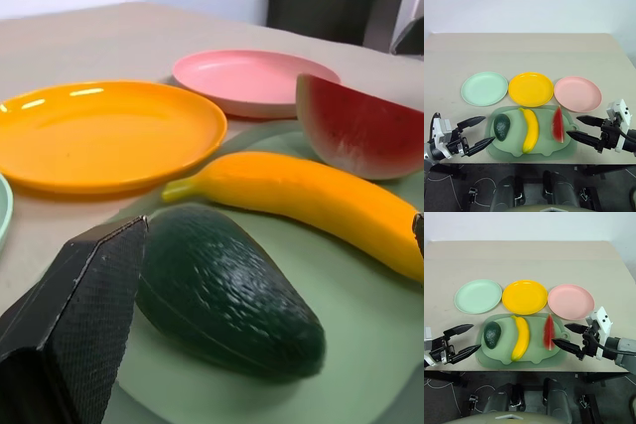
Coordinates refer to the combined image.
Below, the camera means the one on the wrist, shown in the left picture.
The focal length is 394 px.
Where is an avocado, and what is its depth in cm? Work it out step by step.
Pixel: (227, 297)
Endpoints: (178, 346), (270, 259)
Size in the image = sqrt((270 - 178)^2 + (346 - 259)^2) = 127 px
Actual size: about 5.2 cm
Depth = focal length * actual size / size in the image = 394 * 5.2 / 127 = 16.1 cm
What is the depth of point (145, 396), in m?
0.15
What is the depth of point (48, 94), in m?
0.37
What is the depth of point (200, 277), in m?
0.15
